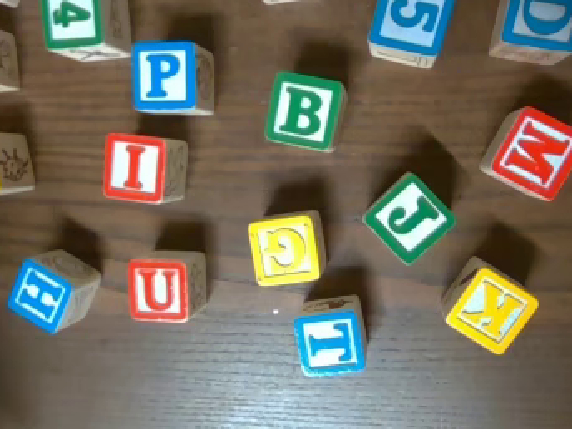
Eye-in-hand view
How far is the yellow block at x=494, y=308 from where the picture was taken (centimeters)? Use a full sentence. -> Measured from the camera, the yellow block at x=494, y=308 is 24 cm away.
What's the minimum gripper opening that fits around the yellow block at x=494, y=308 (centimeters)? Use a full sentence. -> The span of the yellow block at x=494, y=308 from edge to edge is 3 cm.
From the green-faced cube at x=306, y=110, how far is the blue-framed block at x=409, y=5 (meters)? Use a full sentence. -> The distance from the green-faced cube at x=306, y=110 to the blue-framed block at x=409, y=5 is 0.06 m.
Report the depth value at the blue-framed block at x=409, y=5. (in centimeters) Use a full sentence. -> The depth of the blue-framed block at x=409, y=5 is 22 cm.
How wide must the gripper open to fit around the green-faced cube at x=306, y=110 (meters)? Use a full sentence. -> The estimated width of the green-faced cube at x=306, y=110 is 0.03 m.
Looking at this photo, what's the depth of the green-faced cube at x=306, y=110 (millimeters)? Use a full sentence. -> In camera coordinates, the green-faced cube at x=306, y=110 has a depth of 237 mm.
